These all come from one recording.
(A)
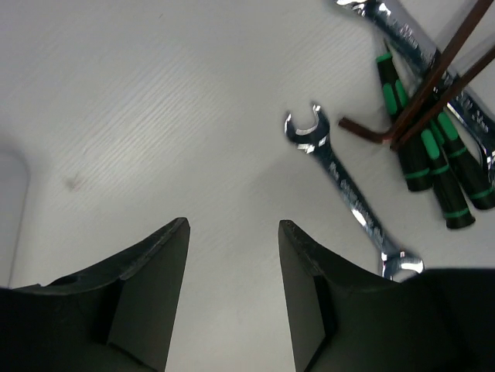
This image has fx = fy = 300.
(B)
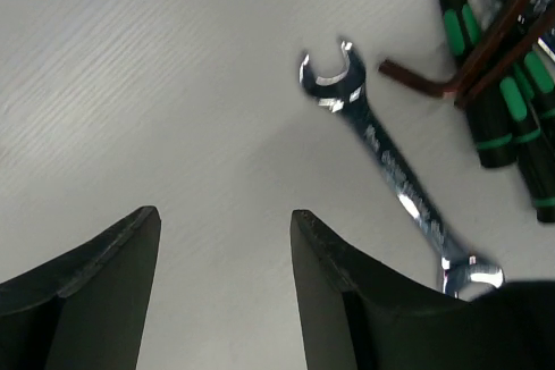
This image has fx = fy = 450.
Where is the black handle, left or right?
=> Right
